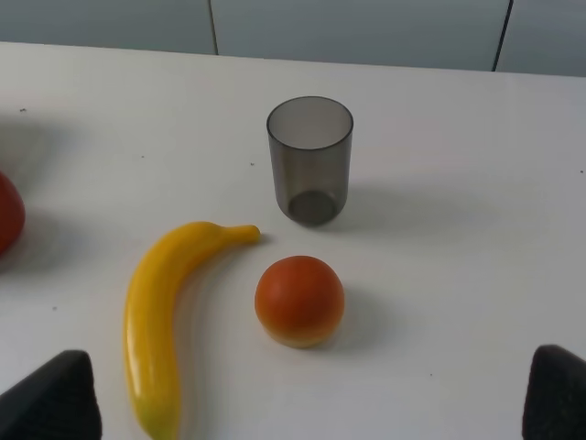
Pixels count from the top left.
the spot at pixel x=333, y=315 z-depth ... 390 mm
nearer the camera, the spot at pixel x=256, y=417 or the spot at pixel x=543, y=120 ... the spot at pixel x=256, y=417
the spot at pixel x=256, y=68/the spot at pixel x=504, y=184 farther from lens ... the spot at pixel x=256, y=68
the spot at pixel x=515, y=313 distance from lens ... 438 mm
the spot at pixel x=81, y=25 to the spot at pixel x=504, y=184 straight line ... 685 mm
depth reading for the spot at pixel x=81, y=25 ... 872 mm
measured distance the spot at pixel x=333, y=315 to the spot at pixel x=256, y=68 ... 374 mm
